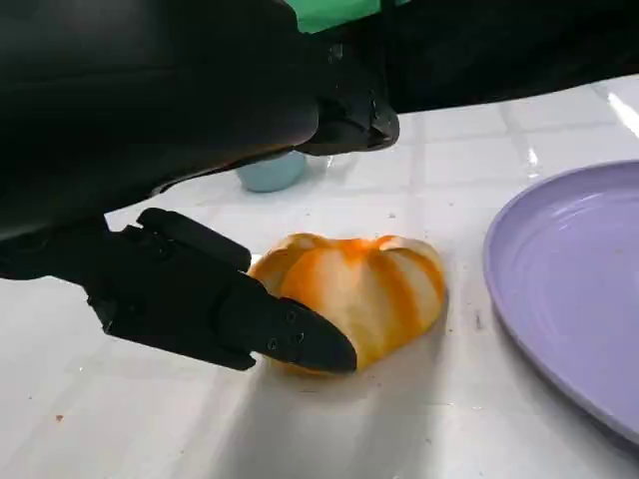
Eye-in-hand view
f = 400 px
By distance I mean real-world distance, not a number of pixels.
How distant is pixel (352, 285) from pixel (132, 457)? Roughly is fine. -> 129mm
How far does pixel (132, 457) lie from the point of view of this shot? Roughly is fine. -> 180mm
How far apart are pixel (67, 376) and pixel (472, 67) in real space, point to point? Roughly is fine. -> 608mm
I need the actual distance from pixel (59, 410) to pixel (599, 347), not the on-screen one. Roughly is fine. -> 270mm
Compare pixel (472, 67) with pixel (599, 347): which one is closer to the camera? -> Pixel (599, 347)
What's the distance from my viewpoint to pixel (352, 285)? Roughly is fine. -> 179mm
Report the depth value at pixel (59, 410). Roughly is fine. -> 210mm
